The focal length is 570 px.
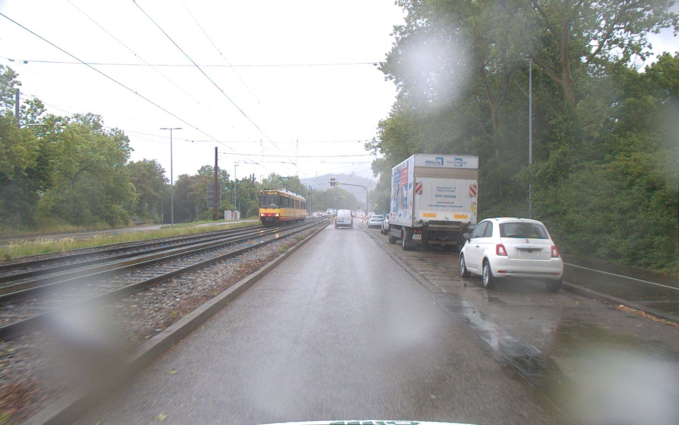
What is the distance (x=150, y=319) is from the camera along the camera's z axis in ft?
24.9

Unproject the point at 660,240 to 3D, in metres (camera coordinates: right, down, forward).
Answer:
(8.26, 0.79, 14.96)

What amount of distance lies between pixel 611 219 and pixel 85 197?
200 feet

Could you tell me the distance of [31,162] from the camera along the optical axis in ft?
135

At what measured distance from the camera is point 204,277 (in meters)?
12.6

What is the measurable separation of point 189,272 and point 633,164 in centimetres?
1369

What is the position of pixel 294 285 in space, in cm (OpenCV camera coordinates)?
(-107, 152, 1196)

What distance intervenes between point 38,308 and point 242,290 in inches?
137

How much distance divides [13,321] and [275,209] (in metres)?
49.7

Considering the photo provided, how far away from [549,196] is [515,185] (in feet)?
29.6

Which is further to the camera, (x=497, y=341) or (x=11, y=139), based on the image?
(x=11, y=139)

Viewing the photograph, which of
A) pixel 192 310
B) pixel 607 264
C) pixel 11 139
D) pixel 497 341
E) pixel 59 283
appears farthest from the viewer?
pixel 11 139

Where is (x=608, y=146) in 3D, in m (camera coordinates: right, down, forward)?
(10.18, -2.31, 22.08)

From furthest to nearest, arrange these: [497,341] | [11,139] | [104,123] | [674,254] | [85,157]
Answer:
[104,123] > [85,157] > [11,139] > [674,254] > [497,341]

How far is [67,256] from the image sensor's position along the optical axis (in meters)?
19.3

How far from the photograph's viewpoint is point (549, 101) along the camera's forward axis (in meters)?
34.3

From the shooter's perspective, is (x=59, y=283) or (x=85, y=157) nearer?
(x=59, y=283)

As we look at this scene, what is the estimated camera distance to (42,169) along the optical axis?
165 ft

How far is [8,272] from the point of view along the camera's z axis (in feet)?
45.6

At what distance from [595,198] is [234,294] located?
13789mm

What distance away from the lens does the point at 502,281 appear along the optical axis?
12002mm

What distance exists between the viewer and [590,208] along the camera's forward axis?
63.6 ft

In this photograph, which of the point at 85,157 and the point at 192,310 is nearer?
the point at 192,310
